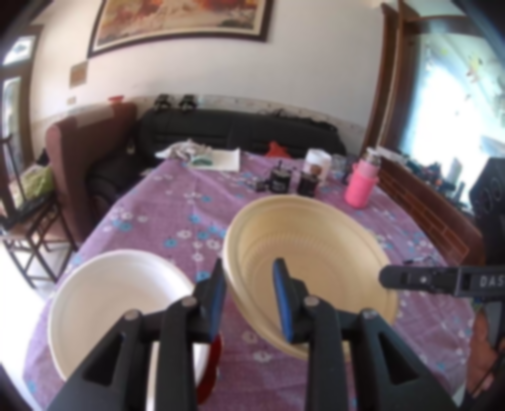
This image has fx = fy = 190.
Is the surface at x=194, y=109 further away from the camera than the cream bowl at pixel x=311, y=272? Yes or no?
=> Yes.
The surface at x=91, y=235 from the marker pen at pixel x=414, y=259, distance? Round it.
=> About 74cm apart.
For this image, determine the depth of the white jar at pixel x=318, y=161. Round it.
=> Its depth is about 57cm.
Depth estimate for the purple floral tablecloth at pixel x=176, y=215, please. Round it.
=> It's roughly 38cm from the lens.
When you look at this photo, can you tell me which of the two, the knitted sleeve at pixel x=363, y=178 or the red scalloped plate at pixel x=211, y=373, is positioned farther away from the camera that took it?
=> It would be the knitted sleeve.
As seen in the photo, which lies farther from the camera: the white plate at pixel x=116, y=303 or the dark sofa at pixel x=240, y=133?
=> The dark sofa is the farther one.
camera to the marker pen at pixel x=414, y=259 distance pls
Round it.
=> The depth is 36cm.
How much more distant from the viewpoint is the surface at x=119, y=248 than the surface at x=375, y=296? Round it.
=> By about 14cm.
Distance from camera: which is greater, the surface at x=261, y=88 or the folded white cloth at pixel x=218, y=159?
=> That would be the surface at x=261, y=88.
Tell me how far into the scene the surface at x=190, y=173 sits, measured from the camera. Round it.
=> It's about 57cm away.
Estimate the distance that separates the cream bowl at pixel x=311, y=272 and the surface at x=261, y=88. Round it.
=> I'd say 177cm.
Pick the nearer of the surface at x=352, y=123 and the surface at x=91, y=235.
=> The surface at x=91, y=235 is closer.
